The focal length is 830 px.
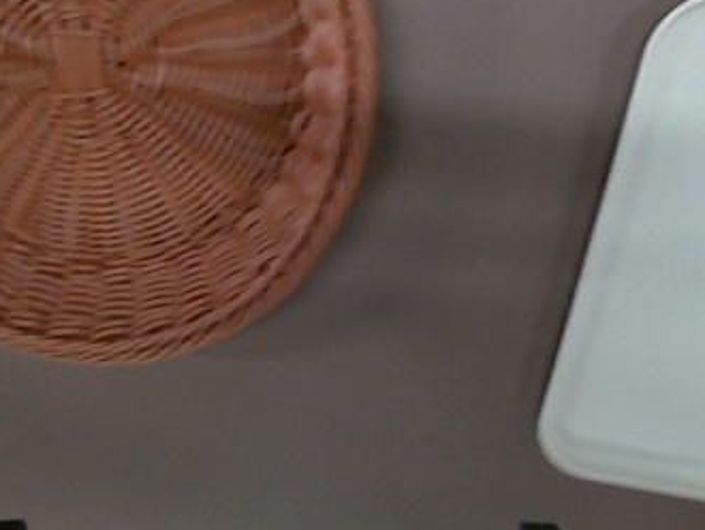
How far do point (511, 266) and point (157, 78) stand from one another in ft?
0.67

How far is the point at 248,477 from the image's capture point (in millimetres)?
506

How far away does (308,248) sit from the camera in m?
0.39

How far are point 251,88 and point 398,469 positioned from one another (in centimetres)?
23.8

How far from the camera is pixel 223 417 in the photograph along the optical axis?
0.49m

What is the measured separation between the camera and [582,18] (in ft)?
1.29

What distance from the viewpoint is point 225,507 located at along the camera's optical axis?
516mm

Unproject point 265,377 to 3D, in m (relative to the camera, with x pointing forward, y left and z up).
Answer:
(0.479, 0.050, -0.065)

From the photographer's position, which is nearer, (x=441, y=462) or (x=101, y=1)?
(x=101, y=1)

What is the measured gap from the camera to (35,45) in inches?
16.07

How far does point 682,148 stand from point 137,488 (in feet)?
1.22

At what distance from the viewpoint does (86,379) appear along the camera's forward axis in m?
0.49

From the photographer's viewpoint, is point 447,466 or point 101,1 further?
point 447,466

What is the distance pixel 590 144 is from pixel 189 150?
0.20 m

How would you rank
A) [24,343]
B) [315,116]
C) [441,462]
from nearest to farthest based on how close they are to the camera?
1. [315,116]
2. [24,343]
3. [441,462]

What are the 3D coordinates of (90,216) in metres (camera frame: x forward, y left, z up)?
(0.439, 0.139, 0.026)

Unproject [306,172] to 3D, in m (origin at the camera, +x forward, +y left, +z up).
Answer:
(0.401, 0.022, 0.045)

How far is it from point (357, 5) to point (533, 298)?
7.35 inches

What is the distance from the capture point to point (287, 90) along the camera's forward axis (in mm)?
405

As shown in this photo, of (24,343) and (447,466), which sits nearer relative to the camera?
(24,343)

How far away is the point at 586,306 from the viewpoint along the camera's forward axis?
44.1cm

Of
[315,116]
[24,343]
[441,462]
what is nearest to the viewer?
[315,116]

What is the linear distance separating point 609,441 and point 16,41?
38.2cm
